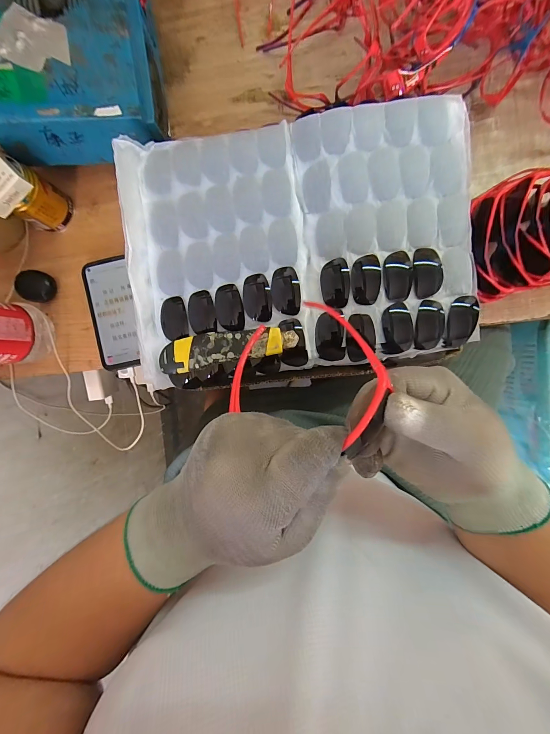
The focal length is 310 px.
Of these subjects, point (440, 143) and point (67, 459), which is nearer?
point (440, 143)

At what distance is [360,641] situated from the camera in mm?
190

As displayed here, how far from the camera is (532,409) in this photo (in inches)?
20.71

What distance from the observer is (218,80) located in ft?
1.518

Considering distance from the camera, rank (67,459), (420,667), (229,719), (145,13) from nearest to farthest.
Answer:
(229,719) → (420,667) → (145,13) → (67,459)

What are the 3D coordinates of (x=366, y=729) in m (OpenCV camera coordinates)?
(0.046, 0.180, 0.155)

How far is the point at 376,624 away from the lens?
0.661 ft

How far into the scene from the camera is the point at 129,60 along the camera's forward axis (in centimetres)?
37.3

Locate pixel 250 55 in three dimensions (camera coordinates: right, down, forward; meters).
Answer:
(-0.036, -0.457, 0.456)

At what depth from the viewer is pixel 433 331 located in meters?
0.382

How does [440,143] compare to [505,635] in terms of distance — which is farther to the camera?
[440,143]

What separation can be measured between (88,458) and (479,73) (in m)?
0.997

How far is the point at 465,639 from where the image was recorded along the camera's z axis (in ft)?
0.651

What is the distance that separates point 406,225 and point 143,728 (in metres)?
0.449

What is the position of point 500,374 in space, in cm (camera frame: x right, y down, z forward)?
(33.0, 1.2, 45.5)

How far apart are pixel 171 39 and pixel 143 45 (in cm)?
12.3

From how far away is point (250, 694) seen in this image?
0.538 feet

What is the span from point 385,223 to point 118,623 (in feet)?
1.428

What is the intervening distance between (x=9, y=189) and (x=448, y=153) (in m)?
0.512

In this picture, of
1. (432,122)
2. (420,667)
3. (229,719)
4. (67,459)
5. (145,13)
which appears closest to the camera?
(229,719)

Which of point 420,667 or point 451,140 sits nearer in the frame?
point 420,667

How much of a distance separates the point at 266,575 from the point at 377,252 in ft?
1.098

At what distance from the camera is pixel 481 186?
0.446m
